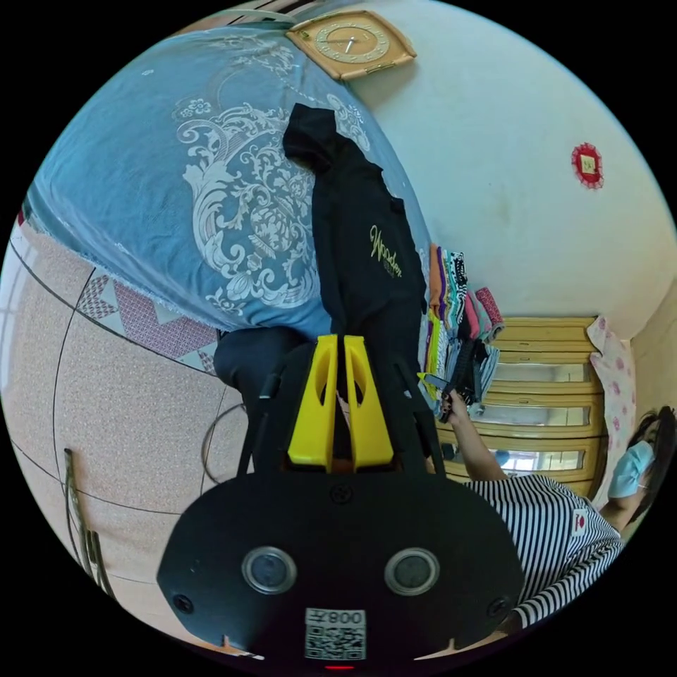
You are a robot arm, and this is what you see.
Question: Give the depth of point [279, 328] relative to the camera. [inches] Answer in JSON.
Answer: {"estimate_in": 15.8}

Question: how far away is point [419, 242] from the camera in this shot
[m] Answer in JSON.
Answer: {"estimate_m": 1.152}

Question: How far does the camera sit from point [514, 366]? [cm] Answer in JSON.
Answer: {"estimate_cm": 190.0}

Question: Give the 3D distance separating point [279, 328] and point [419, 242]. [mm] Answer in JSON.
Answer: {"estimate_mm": 1168}

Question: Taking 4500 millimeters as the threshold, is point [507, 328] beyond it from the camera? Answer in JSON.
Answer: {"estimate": false}

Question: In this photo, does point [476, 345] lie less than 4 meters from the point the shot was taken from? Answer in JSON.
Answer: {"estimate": true}

